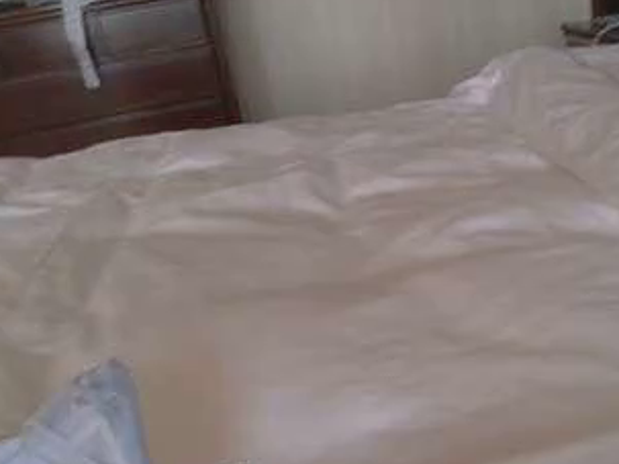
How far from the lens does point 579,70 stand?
124.0 cm

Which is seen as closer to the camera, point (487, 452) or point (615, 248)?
point (487, 452)

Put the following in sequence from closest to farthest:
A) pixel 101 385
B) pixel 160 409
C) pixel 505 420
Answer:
pixel 101 385 → pixel 505 420 → pixel 160 409

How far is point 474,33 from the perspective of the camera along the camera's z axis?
139.27 inches

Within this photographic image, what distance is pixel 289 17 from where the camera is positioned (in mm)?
3482

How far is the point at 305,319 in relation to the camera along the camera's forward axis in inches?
26.83

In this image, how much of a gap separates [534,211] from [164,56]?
7.908 feet

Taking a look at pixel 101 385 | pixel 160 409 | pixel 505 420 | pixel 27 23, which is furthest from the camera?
pixel 27 23

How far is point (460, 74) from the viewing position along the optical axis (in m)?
3.56

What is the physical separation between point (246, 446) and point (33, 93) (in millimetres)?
2739

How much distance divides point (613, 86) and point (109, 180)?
78.7 centimetres

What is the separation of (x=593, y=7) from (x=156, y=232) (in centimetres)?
299.5

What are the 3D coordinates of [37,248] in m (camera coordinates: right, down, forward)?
(-0.336, 0.023, 1.043)

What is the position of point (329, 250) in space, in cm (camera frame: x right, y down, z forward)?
(2.3, 2.0, 84.2)

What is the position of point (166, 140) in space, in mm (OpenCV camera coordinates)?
(-262, -169, 1553)

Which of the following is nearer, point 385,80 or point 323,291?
point 323,291

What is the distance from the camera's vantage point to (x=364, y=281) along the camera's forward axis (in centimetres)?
73.5

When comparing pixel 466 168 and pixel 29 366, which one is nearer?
pixel 29 366

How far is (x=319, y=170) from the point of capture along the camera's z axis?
46.01 inches

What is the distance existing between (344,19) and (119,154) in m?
2.17

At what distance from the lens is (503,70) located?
153.8 centimetres

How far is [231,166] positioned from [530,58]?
551mm

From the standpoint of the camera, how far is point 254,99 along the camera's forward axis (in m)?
3.57
